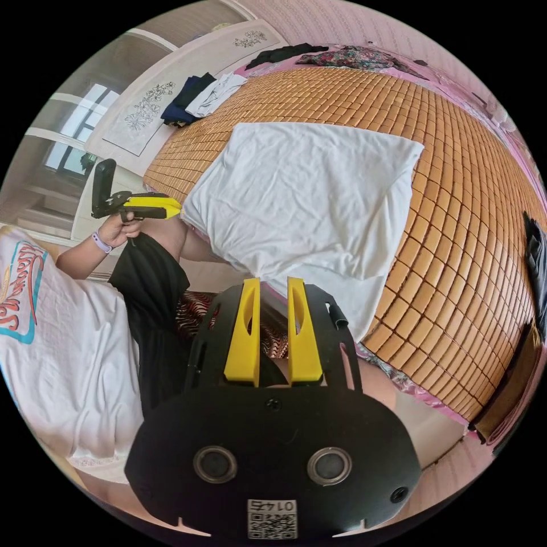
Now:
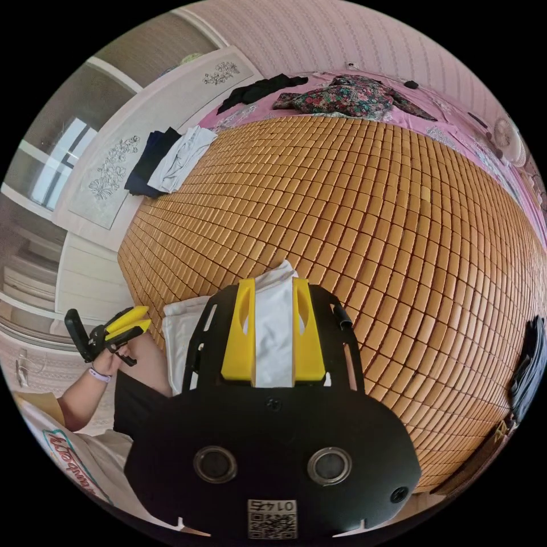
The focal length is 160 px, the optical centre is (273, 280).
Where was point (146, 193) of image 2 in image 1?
[181, 119]
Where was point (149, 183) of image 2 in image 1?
[186, 109]
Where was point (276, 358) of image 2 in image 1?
[284, 159]
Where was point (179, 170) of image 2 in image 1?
[214, 100]
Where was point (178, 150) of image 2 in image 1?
[213, 88]
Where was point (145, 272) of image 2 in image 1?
[176, 165]
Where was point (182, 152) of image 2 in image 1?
[217, 89]
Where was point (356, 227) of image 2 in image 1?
[345, 107]
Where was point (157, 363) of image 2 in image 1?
[171, 225]
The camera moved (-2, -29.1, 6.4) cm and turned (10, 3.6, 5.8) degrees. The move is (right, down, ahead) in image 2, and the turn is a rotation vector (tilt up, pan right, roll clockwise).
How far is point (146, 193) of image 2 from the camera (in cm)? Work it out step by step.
Same point in image 1: (181, 119)
Lens distortion: too large to triangulate
Estimated depth: about 48.7 cm
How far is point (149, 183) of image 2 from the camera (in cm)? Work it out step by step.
Same point in image 1: (186, 109)
Lens distortion: too large to triangulate
Estimated depth: about 45.2 cm
